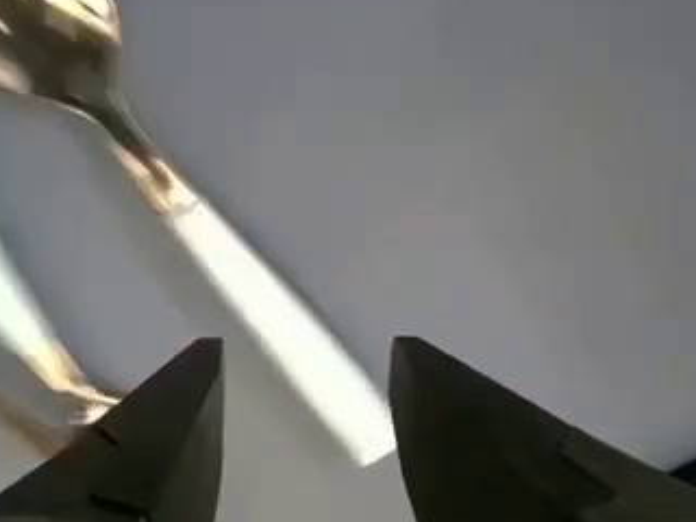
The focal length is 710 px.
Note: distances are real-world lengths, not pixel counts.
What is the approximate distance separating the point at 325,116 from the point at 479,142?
35mm

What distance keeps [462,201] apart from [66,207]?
3.37 inches

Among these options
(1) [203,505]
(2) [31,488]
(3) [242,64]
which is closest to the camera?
(2) [31,488]

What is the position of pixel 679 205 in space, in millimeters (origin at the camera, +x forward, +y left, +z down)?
(181, -79, -13)

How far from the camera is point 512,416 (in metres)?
0.083

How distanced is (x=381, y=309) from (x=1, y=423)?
0.095 meters

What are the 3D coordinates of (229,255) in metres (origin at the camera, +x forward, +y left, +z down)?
(0.153, 0.026, -0.001)

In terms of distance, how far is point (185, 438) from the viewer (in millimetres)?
71

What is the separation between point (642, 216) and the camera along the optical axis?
18.0 cm

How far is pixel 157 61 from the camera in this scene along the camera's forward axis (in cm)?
12.8

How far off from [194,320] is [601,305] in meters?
0.105

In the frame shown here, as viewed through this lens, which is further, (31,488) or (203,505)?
(203,505)

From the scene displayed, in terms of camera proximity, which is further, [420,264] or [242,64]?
[420,264]

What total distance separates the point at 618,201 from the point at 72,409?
0.453 ft

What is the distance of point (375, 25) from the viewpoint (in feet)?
0.448

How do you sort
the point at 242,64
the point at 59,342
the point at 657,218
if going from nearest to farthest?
the point at 242,64 < the point at 59,342 < the point at 657,218

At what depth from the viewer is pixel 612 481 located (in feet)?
0.227

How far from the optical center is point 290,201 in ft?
0.497

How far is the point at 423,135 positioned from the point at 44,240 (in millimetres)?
81

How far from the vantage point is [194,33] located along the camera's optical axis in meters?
0.128

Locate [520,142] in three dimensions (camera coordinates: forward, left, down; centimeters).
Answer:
(15.9, -3.7, -2.6)

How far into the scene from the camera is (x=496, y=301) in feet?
0.598

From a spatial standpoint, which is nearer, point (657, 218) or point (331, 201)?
point (331, 201)
